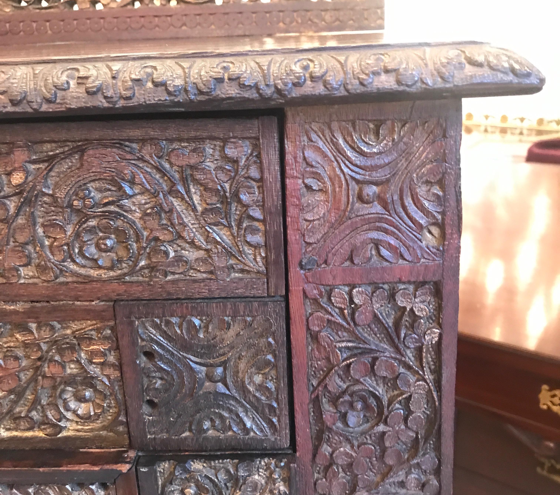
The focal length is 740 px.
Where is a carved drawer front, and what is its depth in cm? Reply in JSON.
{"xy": [205, 374], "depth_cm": 51.5}
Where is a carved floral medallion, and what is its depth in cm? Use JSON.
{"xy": [372, 193], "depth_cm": 47.8}
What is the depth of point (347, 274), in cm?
49.0
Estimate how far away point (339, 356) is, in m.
0.506
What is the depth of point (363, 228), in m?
0.484
